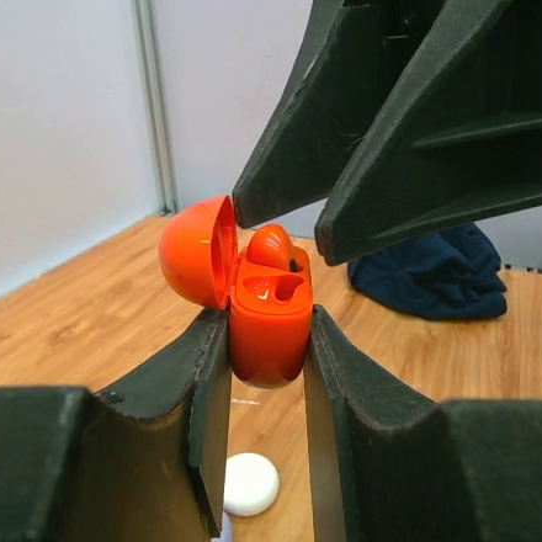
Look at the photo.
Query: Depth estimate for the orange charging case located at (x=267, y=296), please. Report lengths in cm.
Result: approx. 11.8 centimeters
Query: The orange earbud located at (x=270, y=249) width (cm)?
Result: approx. 1.2 centimeters
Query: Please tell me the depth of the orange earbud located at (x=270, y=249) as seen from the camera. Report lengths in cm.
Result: approx. 13.2 centimeters
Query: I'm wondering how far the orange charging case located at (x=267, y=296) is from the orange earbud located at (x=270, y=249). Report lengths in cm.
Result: approx. 1.9 centimeters
